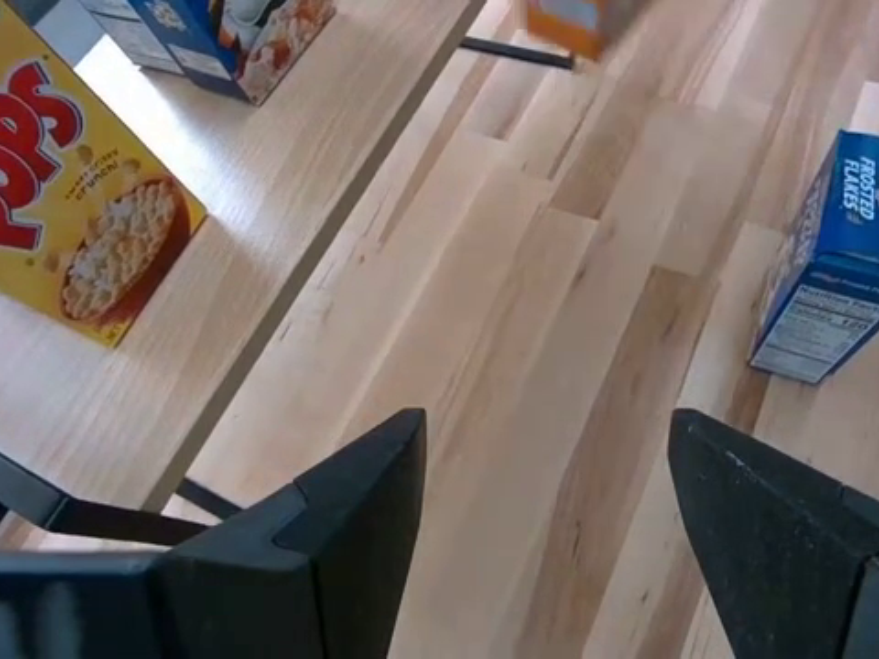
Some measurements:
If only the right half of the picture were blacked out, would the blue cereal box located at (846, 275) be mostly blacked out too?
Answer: yes
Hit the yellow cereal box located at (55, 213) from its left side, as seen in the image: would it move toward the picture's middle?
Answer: yes
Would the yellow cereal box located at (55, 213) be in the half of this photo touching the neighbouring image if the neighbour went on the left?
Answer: yes
